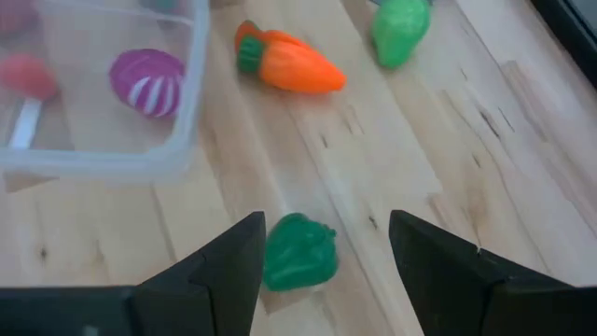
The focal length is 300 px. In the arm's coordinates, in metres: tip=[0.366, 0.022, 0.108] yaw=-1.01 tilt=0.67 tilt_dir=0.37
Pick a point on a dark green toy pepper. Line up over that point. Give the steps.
Dark green toy pepper: pixel (301, 258)
Where the gripper would land: (296, 239)
Gap right in the image ~ 0.003 m
Gap up in the image ~ -0.011 m
Image right, in the arm's axes = (cos(yaw), sin(yaw)) = (cos(-1.01), sin(-1.01)) = (0.532, -0.847)
Image up, in the arm's axes = (-sin(yaw), cos(yaw)) = (0.847, 0.532)
Move = gap right * image right + gap up * image up = 0.003 * (0.532, -0.847) + (-0.011) * (0.847, 0.532) = (-0.008, -0.008) m
Target = tip + move = (0.366, 0.022) + (-0.008, -0.008) = (0.358, 0.014) m
Distance to move = sqrt((-0.008)**2 + (-0.008)**2) = 0.011 m
Lined up before moving (within 0.02 m)? 0.011 < 0.02, so yes
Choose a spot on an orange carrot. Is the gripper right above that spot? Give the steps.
Orange carrot: pixel (293, 68)
Where the gripper would land: (296, 239)
Gap right in the image ~ -0.002 m
Gap up in the image ~ 0.132 m
Image right, in the arm's axes = (cos(yaw), sin(yaw)) = (cos(-1.01), sin(-1.01)) = (0.532, -0.847)
Image up, in the arm's axes = (-sin(yaw), cos(yaw)) = (0.847, 0.532)
Move = gap right * image right + gap up * image up = -0.002 * (0.532, -0.847) + 0.132 * (0.847, 0.532) = (0.111, 0.072) m
Target = tip + move = (0.366, 0.022) + (0.111, 0.072) = (0.477, 0.094) m
Distance to move = sqrt(0.111**2 + 0.072**2) = 0.132 m
Lined up (within 0.02 m)? 0.132 >= 0.02, so no
